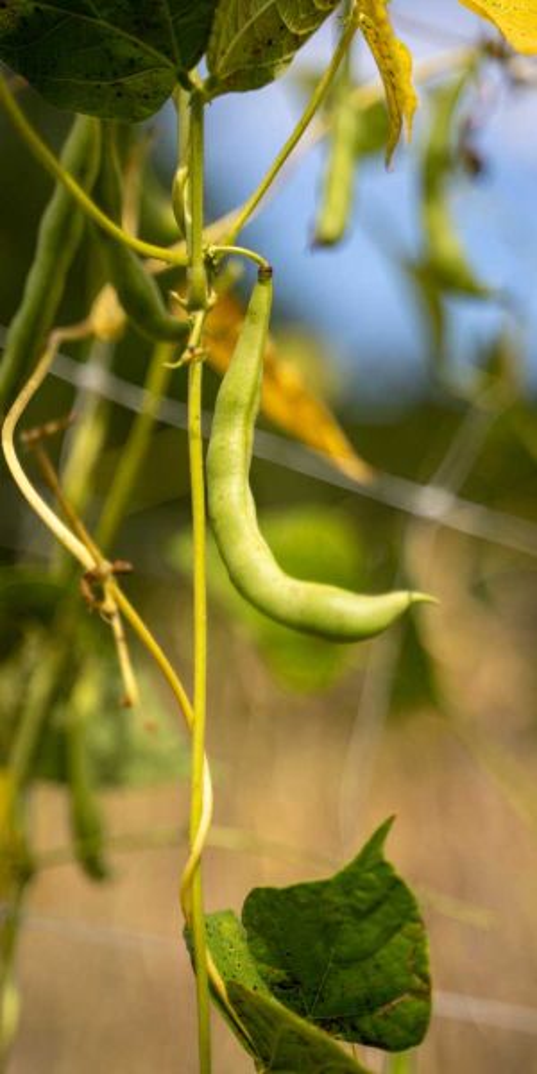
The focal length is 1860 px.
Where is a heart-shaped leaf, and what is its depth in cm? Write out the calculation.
Position in the image: (346, 951)
Endpoints: (292, 886), (419, 1040)
Size in the image = sqrt((419 - 292)**2 + (1040 - 886)**2) = 200 px
Real size ~ 5.0 cm
Distance from the camera = focal length * real size / size in the image = 1860 * 5.0 / 200 = 46.5 cm
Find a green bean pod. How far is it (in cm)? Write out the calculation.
Position in the image: (240, 509)
Endpoints: (262, 269), (319, 634)
Size in the image = sqrt((319 - 262)**2 + (634 - 269)**2) = 369 px
Real size ~ 9.5 cm
Distance from the camera = focal length * real size / size in the image = 1860 * 9.5 / 369 = 47.9 cm
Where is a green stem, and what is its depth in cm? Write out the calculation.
Position in the image: (196, 208)
Endpoints: (196, 92), (197, 308)
Size in the image = sqrt((197 - 196)**2 + (308 - 92)**2) = 216 px
Real size ~ 5.8 cm
Distance from the camera = focal length * real size / size in the image = 1860 * 5.8 / 216 = 49.9 cm
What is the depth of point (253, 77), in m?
0.507
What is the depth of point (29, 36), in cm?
49.0
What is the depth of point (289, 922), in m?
0.472
